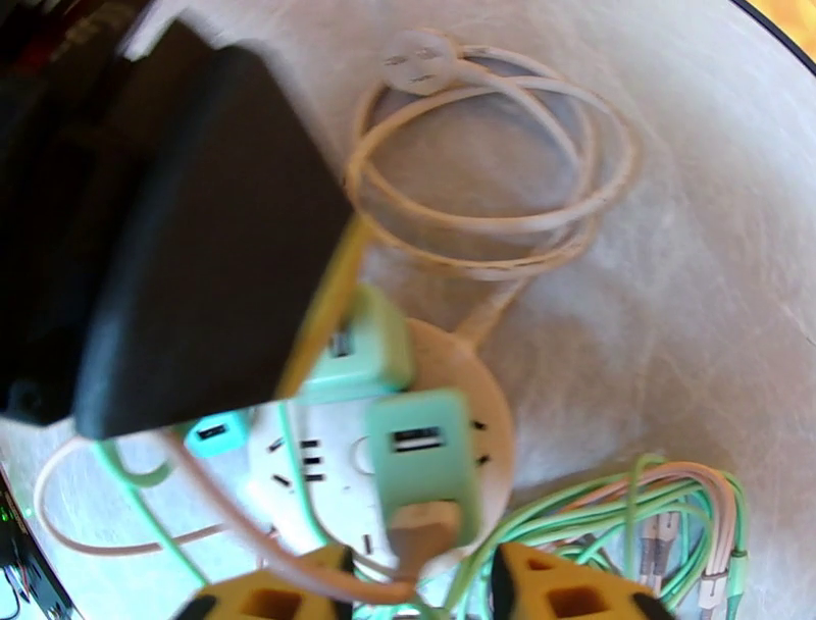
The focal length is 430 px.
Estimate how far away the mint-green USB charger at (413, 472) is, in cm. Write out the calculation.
Physical span ≈ 2.4 cm
Edge pixels: (374, 478), (475, 463)
Span in the image = √((475 − 374)² + (478 − 463)²) = 102 px
Depth = focal length × physical span ÷ span in the image = 430 × 2.4 ÷ 102 = 10.1 cm
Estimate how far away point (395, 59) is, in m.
0.183
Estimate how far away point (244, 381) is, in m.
0.063
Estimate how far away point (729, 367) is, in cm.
16.0
